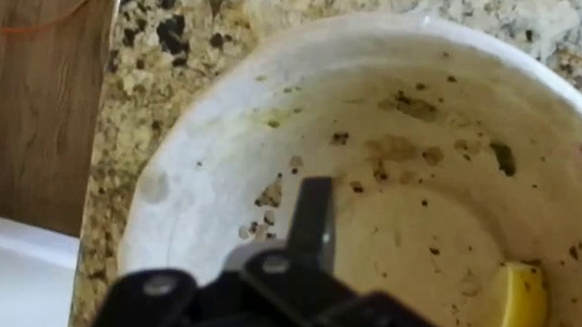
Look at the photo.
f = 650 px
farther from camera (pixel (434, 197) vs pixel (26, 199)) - Pixel (26, 199)
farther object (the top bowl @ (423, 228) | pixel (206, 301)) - The top bowl @ (423, 228)
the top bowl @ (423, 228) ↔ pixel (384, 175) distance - 1 in
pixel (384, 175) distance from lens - 10 in
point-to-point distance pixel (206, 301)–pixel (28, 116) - 66 in
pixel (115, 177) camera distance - 14 in
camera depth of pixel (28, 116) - 66 in
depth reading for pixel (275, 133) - 10 in
